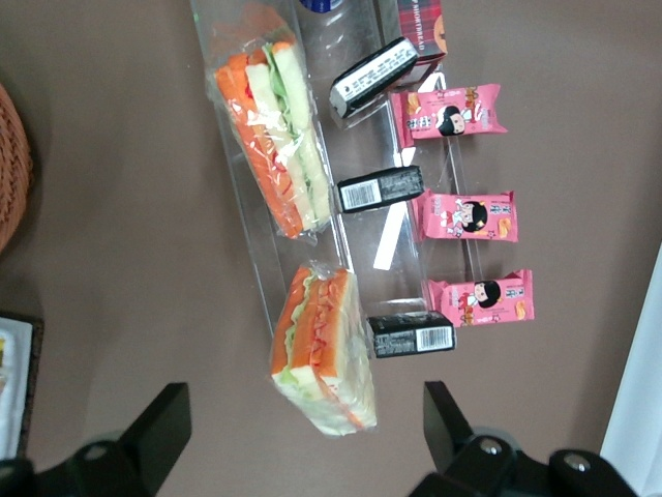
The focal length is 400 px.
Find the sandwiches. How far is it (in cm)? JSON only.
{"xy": [322, 347], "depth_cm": 24.8}
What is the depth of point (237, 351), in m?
0.49
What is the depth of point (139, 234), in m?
0.47
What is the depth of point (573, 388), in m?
0.53
